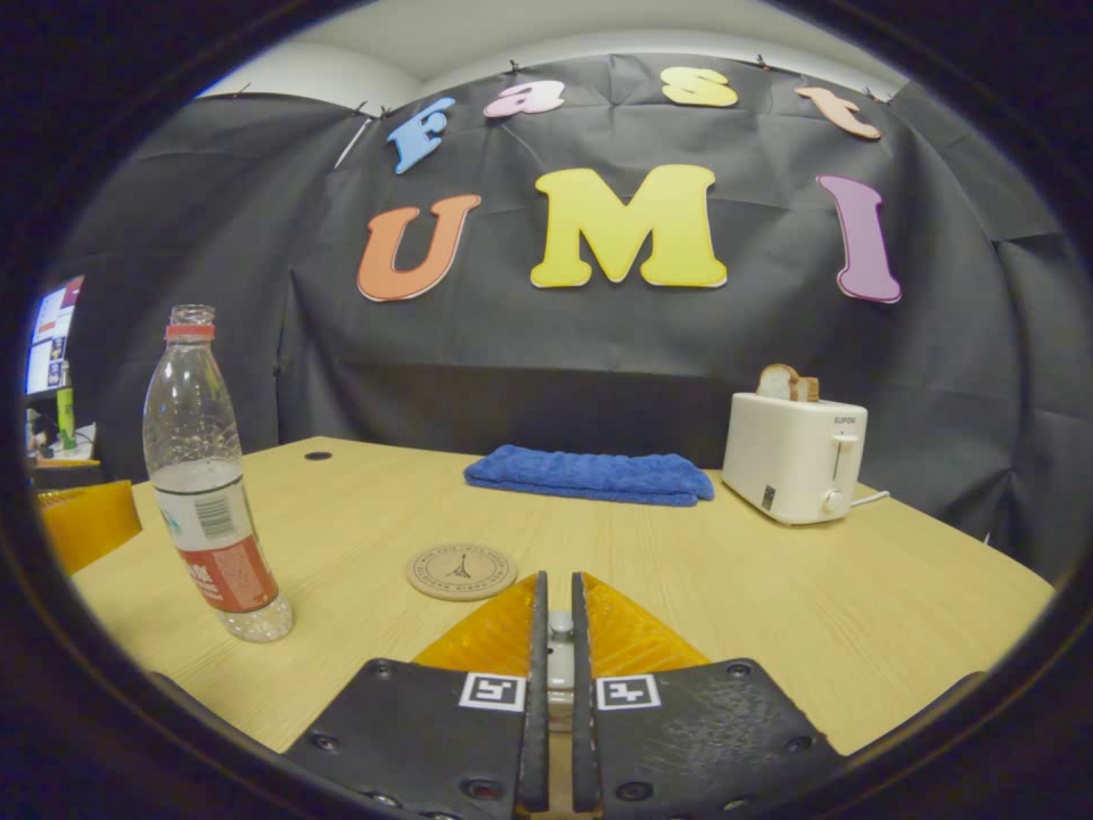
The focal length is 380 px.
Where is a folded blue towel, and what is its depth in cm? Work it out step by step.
Position in the image: (590, 475)
Opposite edges: (466, 468), (711, 483)
Span in the image = √((711 - 466)² + (483 - 468)²) = 245 px
Real span ≈ 37.5 cm
Distance from the camera = focal length · real span / span in the image = 380 · 37.5 / 245 = 58.2 cm
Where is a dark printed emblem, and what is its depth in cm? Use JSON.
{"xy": [461, 571], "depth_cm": 28.8}
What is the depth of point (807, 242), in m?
0.474
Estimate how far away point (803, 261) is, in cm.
49.1
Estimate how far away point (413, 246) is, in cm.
71.3
